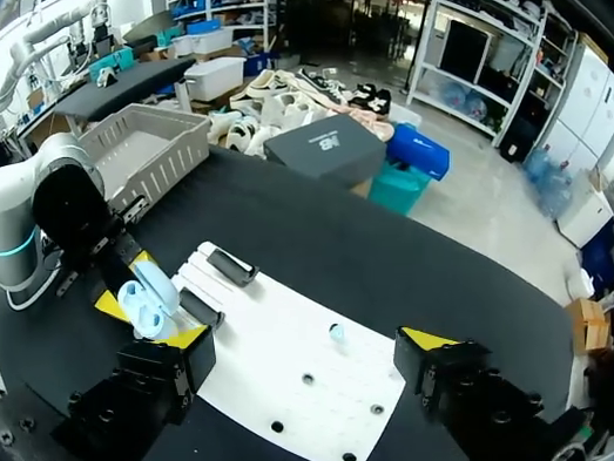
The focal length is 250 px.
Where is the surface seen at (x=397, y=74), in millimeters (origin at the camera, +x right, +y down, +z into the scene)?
(1377, -2404, 3065)

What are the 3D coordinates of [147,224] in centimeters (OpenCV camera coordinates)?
(-25.1, -1.1, 33.2)

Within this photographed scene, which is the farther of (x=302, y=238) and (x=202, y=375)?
(x=302, y=238)

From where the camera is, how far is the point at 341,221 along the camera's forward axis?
13.87 inches

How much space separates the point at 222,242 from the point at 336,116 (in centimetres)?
62.9

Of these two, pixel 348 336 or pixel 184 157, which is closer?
pixel 348 336

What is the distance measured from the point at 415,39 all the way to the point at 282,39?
196.8cm

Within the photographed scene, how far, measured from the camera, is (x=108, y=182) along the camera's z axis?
0.397 metres

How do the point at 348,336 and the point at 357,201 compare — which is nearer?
the point at 348,336

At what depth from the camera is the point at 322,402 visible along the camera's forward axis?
0.202 metres

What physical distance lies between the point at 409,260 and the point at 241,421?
11.23 inches

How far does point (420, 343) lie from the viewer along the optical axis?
0.081m

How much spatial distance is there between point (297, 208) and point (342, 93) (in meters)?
0.923

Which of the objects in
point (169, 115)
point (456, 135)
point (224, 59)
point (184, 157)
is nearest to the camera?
point (184, 157)

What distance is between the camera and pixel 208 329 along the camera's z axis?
3.81 inches

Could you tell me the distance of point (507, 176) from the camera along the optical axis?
1838 mm

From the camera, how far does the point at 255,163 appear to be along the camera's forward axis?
0.424m

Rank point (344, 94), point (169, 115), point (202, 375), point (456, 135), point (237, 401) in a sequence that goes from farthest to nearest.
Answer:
1. point (456, 135)
2. point (344, 94)
3. point (169, 115)
4. point (237, 401)
5. point (202, 375)

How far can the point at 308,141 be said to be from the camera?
68.0 centimetres

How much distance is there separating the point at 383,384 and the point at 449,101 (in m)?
3.121

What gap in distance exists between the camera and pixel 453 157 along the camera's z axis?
1876mm

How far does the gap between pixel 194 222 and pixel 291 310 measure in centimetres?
19.6

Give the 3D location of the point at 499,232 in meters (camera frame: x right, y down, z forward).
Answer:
(1.383, 0.003, 1.389)
